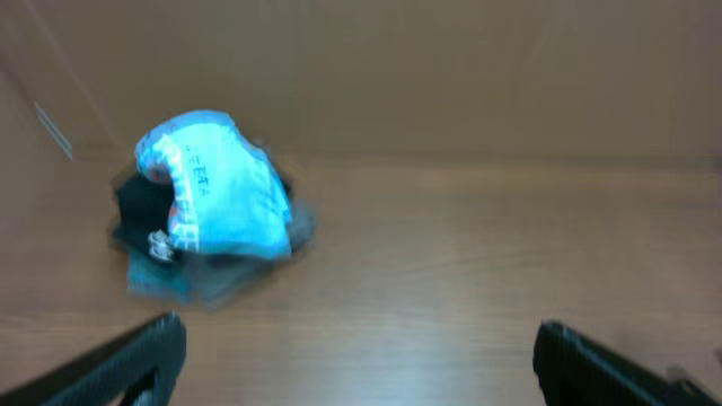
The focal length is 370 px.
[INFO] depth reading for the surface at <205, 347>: 564 millimeters
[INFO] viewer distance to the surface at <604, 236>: 780 millimeters
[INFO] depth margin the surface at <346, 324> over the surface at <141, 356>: 530 millimeters
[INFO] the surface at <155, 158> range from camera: 494 millimeters
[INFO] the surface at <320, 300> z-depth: 631 millimeters
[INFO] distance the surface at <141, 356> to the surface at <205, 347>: 558 millimeters
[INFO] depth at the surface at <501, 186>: 847 millimeters
